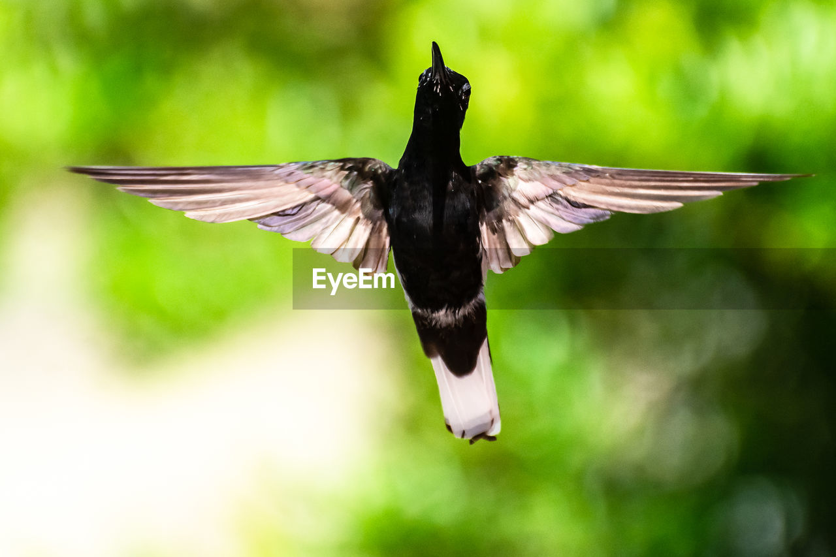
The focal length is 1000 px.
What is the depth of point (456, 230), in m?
0.205
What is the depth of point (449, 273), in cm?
21.4
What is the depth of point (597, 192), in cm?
20.3
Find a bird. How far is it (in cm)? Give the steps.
Location: (429, 222)
Edges: (68, 167), (790, 177)
Size in pixels = √((790 - 68)² + (177 - 167)²) = 722 px
True size ≈ 15.0 cm
Depth = focal length × true size / size in pixels = 1000 × 15.0 / 722 = 20.8 cm
